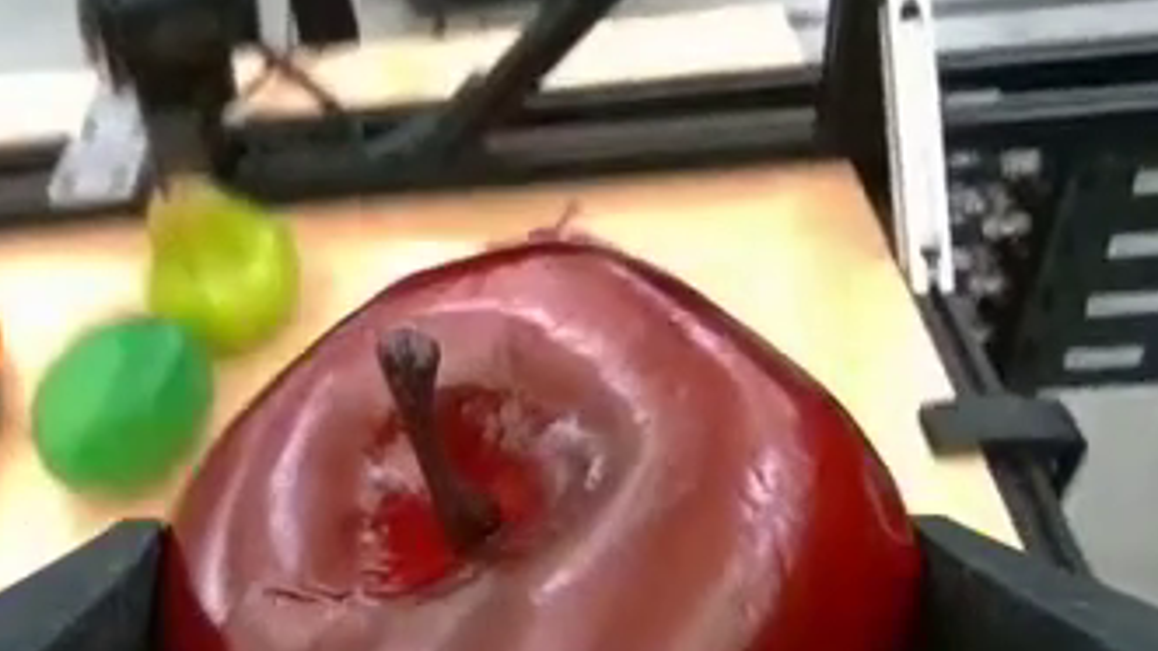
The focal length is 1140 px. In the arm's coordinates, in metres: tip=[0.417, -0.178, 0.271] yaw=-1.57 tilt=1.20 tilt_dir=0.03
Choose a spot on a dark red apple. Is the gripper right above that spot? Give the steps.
Dark red apple: at (537, 624)
Spot straight below the gripper: (529, 576)
Offset right in the picture ≈ -0.001 m
Offset up in the picture ≈ -0.020 m
Picture right, in the arm's axes = (cos(yaw), sin(yaw)) = (cos(-1.57), sin(-1.57)) = (0.001, -1.000)
Picture up, in the arm's axes = (-sin(yaw), cos(yaw)) = (1.000, 0.001)
Move = offset right × picture right + offset up × picture up = -0.001 × (0.001, -1.000) + (-0.020) × (1.000, 0.001) = (-0.020, 0.001) m
Target = tip + move = (0.417, -0.178) + (-0.020, 0.001) = (0.397, -0.177) m
Distance to move = √((-0.020)² + 0.001²) = 0.02002 m
Lined up (within 0.02 m)? 0.02002 ≥ 0.02, so no
